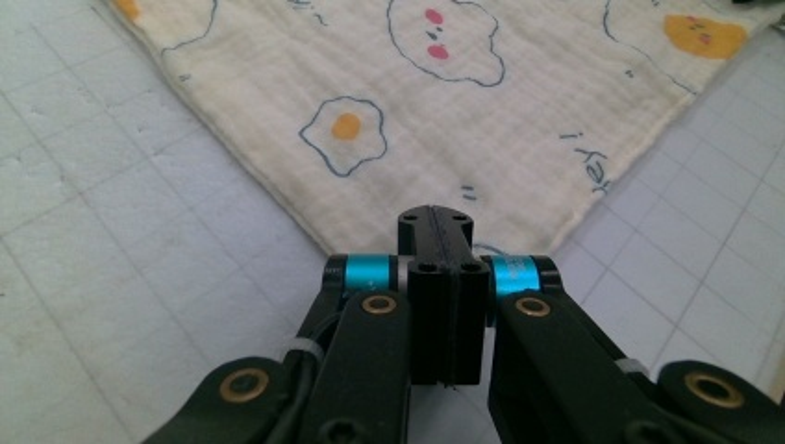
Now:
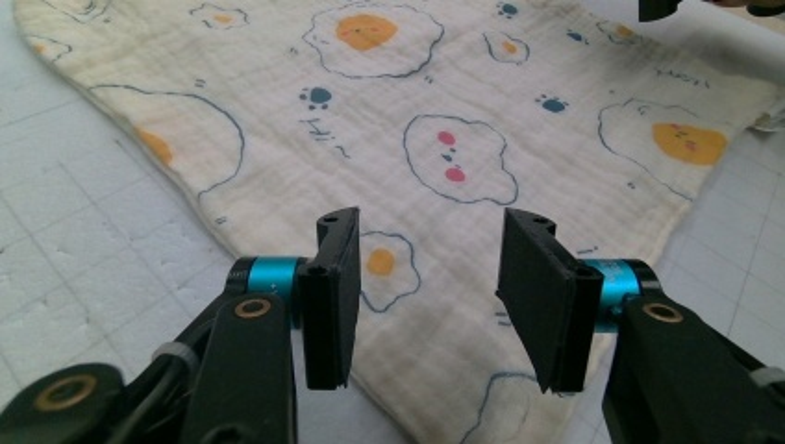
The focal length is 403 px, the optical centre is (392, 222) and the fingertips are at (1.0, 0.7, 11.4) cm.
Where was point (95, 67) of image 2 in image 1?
out of view
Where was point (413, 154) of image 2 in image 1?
[396, 25]
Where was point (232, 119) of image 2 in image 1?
out of view
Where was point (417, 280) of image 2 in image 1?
[383, 146]
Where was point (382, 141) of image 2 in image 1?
[364, 10]
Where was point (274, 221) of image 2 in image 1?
[242, 83]
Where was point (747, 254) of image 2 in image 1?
[762, 161]
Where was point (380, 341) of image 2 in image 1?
[339, 202]
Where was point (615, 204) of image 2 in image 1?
[608, 92]
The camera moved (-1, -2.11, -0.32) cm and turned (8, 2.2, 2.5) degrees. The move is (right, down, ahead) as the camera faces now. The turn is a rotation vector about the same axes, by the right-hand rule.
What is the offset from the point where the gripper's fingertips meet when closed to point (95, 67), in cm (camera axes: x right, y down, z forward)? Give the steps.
Match in image 1: out of view, so can't triangulate
Depth ≈ 17.8 cm
Right of the camera ≈ -13.3 cm
Down from the camera ≈ -6.9 cm
Offset = (right, down, depth) − fingertips = (-13.3, -6.9, 17.8) − (1.0, 0.7, 11.4) = (-14.3, -7.6, 6.4) cm
Between the fingers? no
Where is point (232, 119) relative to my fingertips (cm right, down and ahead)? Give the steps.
Match in image 1: out of view, so can't triangulate
Depth ≈ 17.1 cm
Right of the camera = (x − centre x) × depth ÷ focal length = (232 − 392) × 17.1 ÷ 403 = -6.8 cm
Down from the camera = (y − centre y) × depth ÷ focal length = (119 − 222) × 17.1 ÷ 403 = -4.4 cm
Offset = (right, down, depth) − fingertips = (-6.8, -4.4, 17.1) − (1.0, 0.7, 11.4) = (-7.8, -5.1, 5.7) cm
Between the fingers? no
